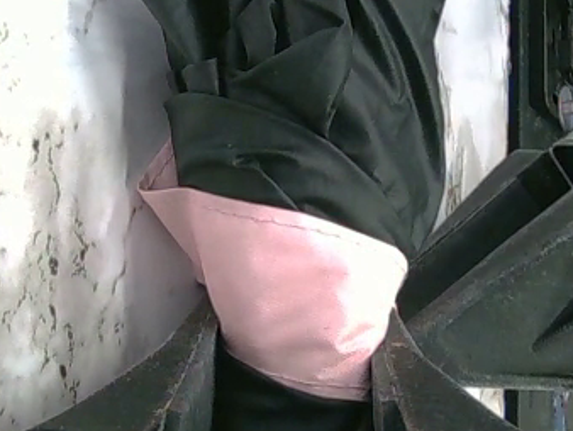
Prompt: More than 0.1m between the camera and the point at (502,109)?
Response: Yes

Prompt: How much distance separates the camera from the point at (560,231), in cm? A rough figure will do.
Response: About 15cm from the camera.

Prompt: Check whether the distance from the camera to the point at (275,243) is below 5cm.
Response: No

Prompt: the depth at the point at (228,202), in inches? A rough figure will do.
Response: I'd say 5in.

